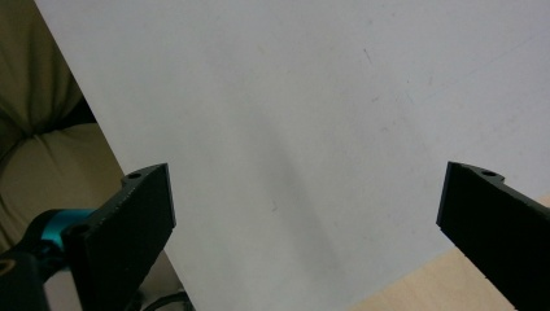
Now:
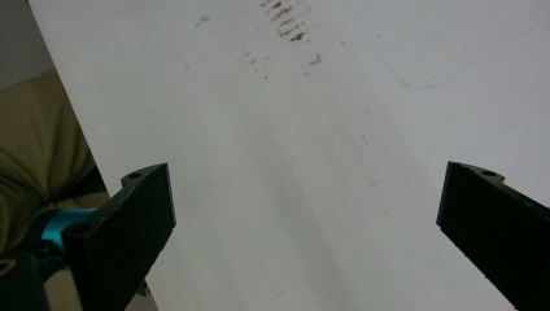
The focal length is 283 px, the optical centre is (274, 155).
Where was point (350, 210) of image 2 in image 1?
[348, 128]
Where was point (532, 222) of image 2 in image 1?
on the gripper
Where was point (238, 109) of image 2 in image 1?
[229, 19]
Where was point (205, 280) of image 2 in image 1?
[198, 197]
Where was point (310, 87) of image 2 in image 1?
out of view
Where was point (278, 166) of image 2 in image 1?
[273, 81]
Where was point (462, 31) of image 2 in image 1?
out of view
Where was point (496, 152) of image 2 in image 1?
[504, 69]
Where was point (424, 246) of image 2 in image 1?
[422, 164]
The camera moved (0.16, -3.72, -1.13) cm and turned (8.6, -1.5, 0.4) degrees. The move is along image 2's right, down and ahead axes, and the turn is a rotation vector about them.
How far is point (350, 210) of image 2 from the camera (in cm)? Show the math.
Match in image 1: (348, 128)
Lens distortion: small
Without the rotation = (348, 128) rotated by (-8.6, 1.5, -0.4) degrees = (356, 170)
Disparity in y = 170 - 210 = -40 px
Pixels from centre = 170 - 155 = 15 px
Depth = (focal length * move down - pixels from centre * move ahead) / disparity = (283 * (-3.72) - 15 * (-1.13)) / (-40) = (-1052.76 - (-16.95)) / (-40) = -1035.81 / (-40) = 25.9 cm
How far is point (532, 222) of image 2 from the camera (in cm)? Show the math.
Match in image 1: it moves with the camera, so can't triangulate
Depth by eye: about 6.4 cm
